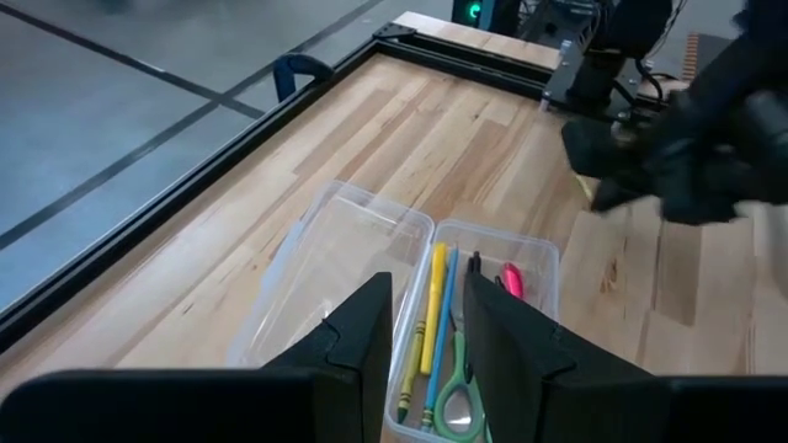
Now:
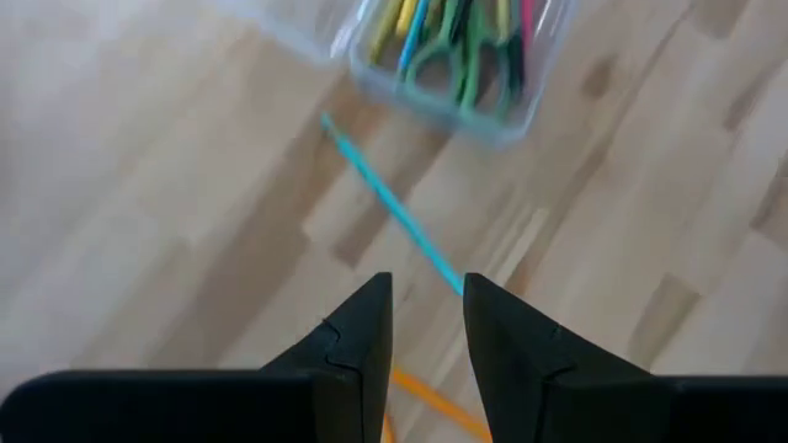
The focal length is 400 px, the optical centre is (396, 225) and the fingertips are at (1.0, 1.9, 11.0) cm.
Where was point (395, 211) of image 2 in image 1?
out of view
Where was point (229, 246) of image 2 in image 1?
out of view
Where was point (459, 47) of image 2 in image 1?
[474, 380]
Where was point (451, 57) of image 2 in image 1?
[468, 388]
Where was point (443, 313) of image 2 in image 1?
out of view
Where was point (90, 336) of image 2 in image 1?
out of view
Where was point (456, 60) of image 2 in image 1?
[473, 391]
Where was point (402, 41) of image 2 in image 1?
[426, 379]
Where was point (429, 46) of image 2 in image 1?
[448, 383]
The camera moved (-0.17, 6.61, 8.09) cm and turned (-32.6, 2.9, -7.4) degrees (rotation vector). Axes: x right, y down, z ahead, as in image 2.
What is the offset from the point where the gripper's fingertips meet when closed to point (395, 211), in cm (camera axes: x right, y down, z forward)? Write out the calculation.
Same point in image 1: out of view, so can't triangulate
Estimated depth ~ 29.1 cm
Right of the camera = (x - centre x) * depth / focal length = (395 - 396) * 29.1 / 400 = -0.1 cm
Down from the camera = (y - centre y) * depth / focal length = (211 - 225) * 29.1 / 400 = -1.0 cm
Offset = (right, down, depth) - fingertips = (-0.1, -1.0, 29.1) - (1.0, 1.9, 11.0) = (-1.1, -2.9, 18.1) cm
Is that point where the fingertips would close? no
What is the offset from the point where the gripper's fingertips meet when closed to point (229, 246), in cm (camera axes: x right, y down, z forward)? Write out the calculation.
Same point in image 1: out of view, so can't triangulate
Estimated depth ~ 27.2 cm
Right of the camera = (x - centre x) * depth / focal length = (229 - 396) * 27.2 / 400 = -11.4 cm
Down from the camera = (y - centre y) * depth / focal length = (246 - 225) * 27.2 / 400 = 1.4 cm
Offset = (right, down, depth) - fingertips = (-11.4, 1.4, 27.2) - (1.0, 1.9, 11.0) = (-12.4, -0.5, 16.2) cm
Is that point where the fingertips would close? no
